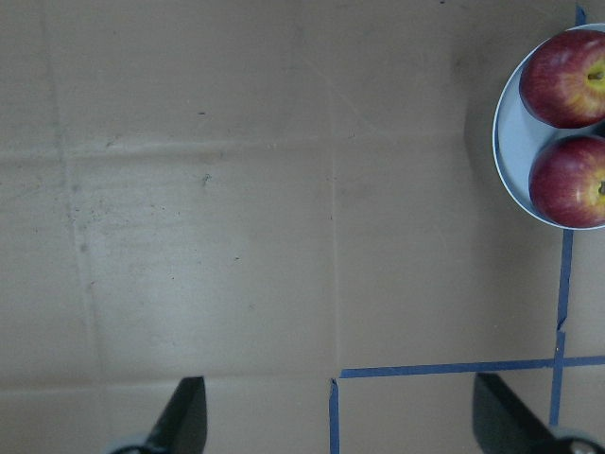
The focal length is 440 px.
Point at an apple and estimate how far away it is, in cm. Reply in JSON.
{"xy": [561, 84], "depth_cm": 33.6}
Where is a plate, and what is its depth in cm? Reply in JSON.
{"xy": [520, 136], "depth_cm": 40.4}
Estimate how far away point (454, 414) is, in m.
0.468
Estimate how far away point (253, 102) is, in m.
0.402
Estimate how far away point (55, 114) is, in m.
0.401
